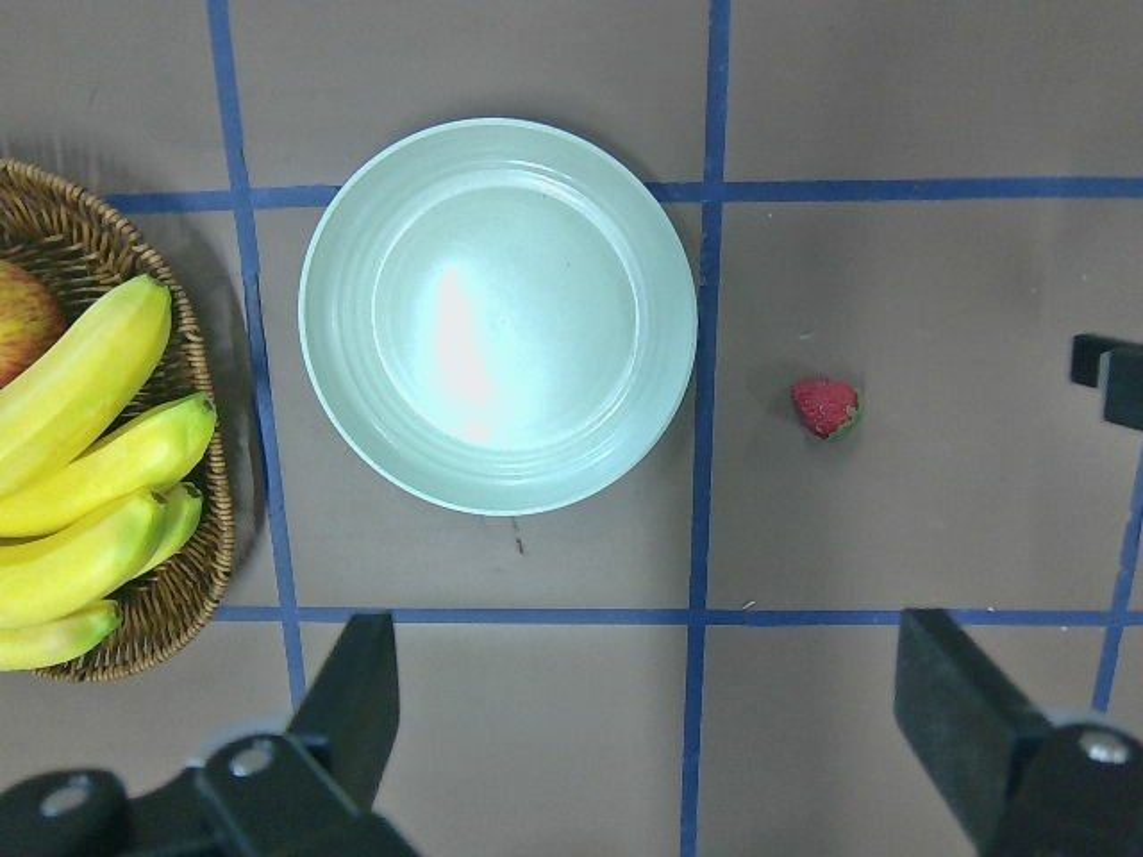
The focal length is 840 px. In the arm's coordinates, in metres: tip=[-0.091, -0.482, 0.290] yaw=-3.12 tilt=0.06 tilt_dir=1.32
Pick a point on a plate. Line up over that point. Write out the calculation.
Plate: pixel (497, 313)
Spot straight below the gripper: (628, 358)
Offset right in the picture ≈ -0.067 m
Offset up in the picture ≈ 0.024 m
Picture right, in the arm's axes = (cos(yaw), sin(yaw)) = (cos(-3.12), sin(-3.12)) = (-1.000, -0.022)
Picture up, in the arm's axes = (-sin(yaw), cos(yaw)) = (0.022, -1.000)
Move = offset right × picture right + offset up × picture up = -0.067 × (-1.000, -0.022) + 0.024 × (0.022, -1.000) = (0.068, -0.023) m
Goal = tip + move = (-0.091, -0.482) + (0.068, -0.023) = (-0.023, -0.505) m
Distance to move = √(0.068² + (-0.023)²) = 0.072 m
Lined up to begin with (within 0.02 m)? 0.072 ≥ 0.02, so no
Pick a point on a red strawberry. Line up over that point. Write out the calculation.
Red strawberry: pixel (827, 406)
Spot straight below the gripper: (628, 358)
Offset right in the picture ≈ 0.100 m
Offset up in the picture ≈ -0.023 m
Picture right, in the arm's axes = (cos(yaw), sin(yaw)) = (cos(-3.12), sin(-3.12)) = (-1.000, -0.022)
Picture up, in the arm's axes = (-sin(yaw), cos(yaw)) = (0.022, -1.000)
Move = offset right × picture right + offset up × picture up = 0.100 × (-1.000, -0.022) + (-0.023) × (0.022, -1.000) = (-0.101, 0.021) m
Goal = tip + move = (-0.091, -0.482) + (-0.101, 0.021) = (-0.192, -0.461) m
Distance to move = √((-0.101)² + 0.021²) = 0.103 m
Lined up to begin with (within 0.02 m)? 0.103 ≥ 0.02, so no
